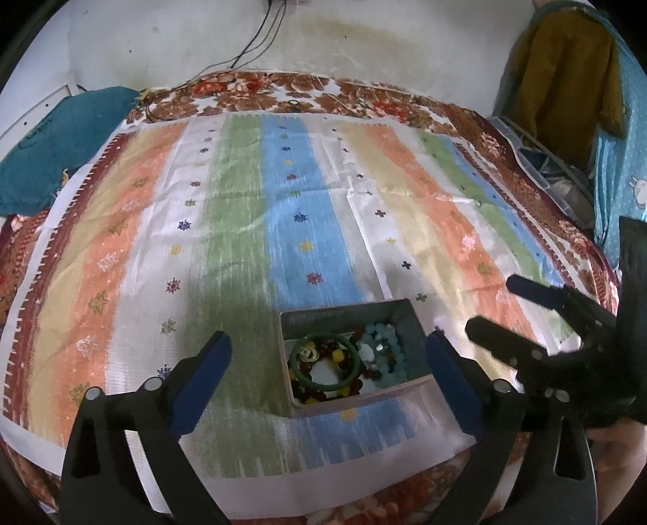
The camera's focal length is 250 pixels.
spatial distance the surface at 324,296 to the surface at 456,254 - 10.6 inches.
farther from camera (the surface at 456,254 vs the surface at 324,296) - The surface at 456,254.
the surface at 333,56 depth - 28.0 inches.
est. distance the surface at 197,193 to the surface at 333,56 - 31.9 inches.
